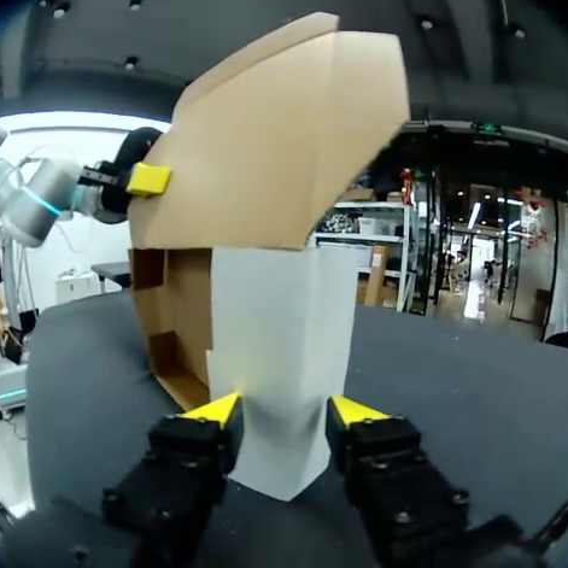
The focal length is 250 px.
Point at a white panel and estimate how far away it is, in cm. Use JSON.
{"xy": [285, 327], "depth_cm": 9.0}
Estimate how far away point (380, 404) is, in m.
0.216
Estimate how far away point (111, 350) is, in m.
0.290
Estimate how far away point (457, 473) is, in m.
0.116
